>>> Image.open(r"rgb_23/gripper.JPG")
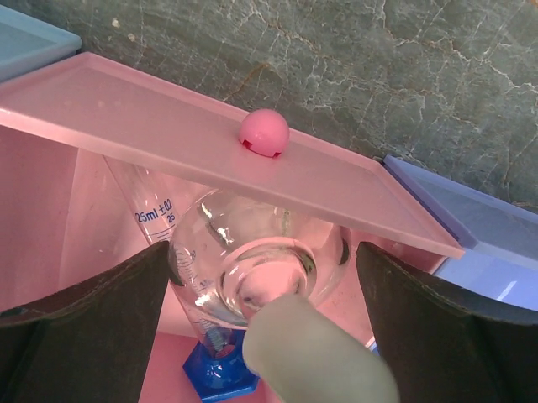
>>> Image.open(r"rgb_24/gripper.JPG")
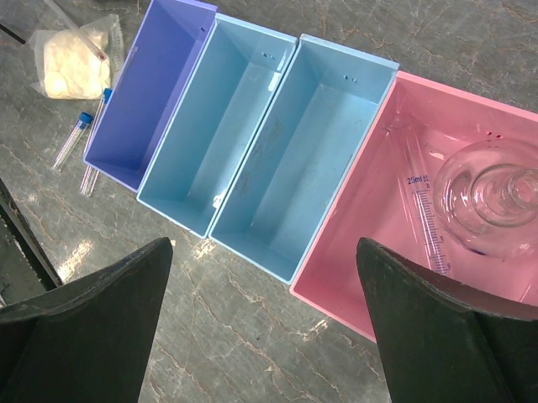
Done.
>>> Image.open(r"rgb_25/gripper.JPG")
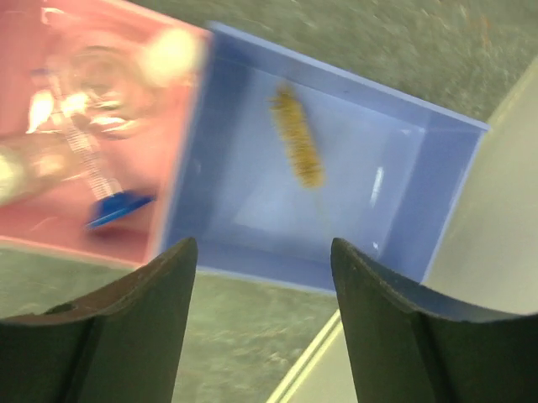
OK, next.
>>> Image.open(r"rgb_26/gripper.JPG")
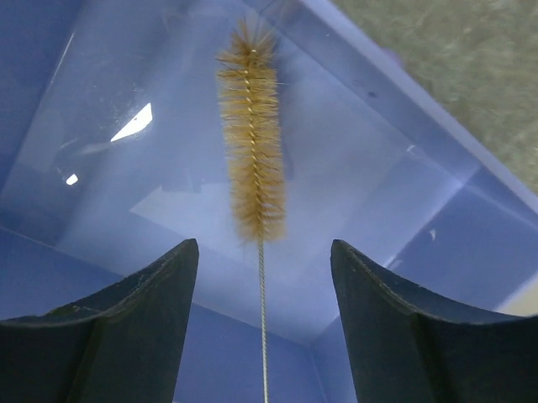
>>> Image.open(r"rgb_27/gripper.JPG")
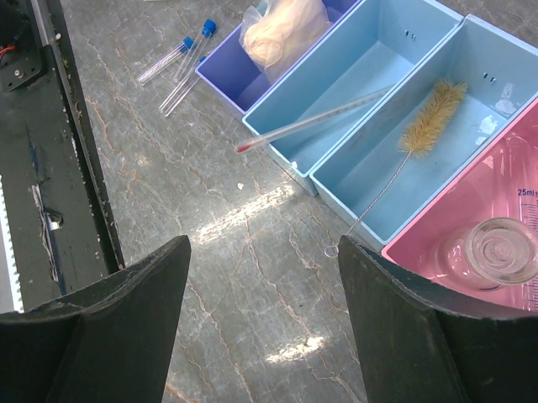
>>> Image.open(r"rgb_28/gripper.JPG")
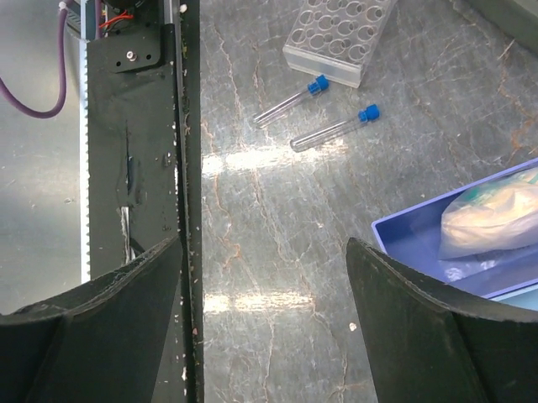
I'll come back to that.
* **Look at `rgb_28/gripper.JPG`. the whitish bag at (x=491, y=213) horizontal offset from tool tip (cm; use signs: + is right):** 14.5
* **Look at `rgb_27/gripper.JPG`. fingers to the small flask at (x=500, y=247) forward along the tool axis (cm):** 1.7
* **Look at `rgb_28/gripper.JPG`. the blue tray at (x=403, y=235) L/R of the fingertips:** right
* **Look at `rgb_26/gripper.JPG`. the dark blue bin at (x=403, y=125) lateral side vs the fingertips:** right
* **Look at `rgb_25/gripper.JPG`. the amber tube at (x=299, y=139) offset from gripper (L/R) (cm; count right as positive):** 3.2
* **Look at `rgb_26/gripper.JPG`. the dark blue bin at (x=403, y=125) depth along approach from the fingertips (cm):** 6.1
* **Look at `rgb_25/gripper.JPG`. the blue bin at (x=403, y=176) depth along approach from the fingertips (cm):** 15.4
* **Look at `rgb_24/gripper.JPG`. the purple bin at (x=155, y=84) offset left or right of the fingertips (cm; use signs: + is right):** -11.0
